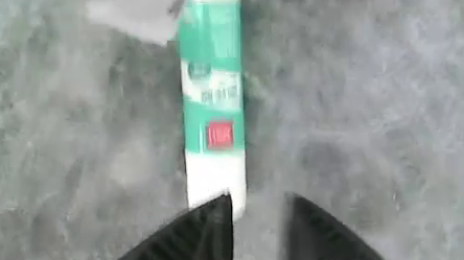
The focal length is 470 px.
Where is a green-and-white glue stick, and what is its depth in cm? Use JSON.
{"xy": [209, 33], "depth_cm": 14.9}
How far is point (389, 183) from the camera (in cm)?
18.2
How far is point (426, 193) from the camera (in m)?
0.184
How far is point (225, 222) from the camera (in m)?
0.115
